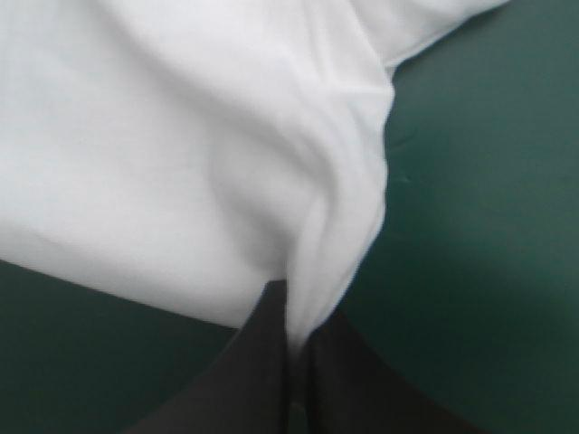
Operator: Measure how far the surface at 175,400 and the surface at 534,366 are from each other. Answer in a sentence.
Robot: The distance is about 9.9 centimeters.
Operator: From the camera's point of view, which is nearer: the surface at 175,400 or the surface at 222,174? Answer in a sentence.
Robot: I'd say the surface at 175,400.
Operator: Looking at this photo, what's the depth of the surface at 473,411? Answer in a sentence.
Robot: The camera is 12.5 centimeters from the surface at 473,411.
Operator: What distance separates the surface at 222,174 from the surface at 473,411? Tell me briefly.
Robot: Around 9.7 centimeters, point to point.
